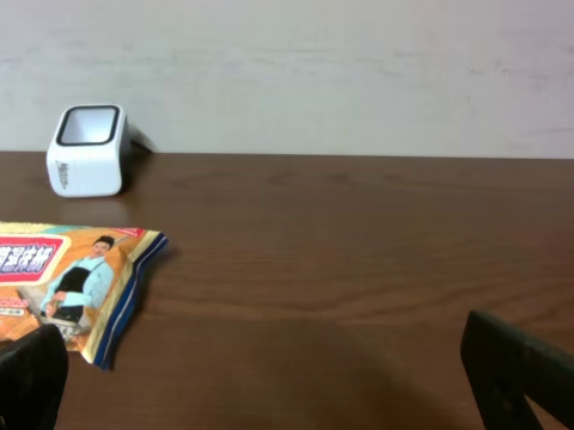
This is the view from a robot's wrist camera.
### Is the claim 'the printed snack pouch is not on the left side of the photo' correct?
no

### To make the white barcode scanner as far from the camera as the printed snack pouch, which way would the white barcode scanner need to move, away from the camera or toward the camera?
toward the camera

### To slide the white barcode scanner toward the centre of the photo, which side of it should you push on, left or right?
left

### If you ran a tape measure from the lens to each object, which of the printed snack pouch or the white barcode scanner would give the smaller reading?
the printed snack pouch

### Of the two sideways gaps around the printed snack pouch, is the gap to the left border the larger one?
no

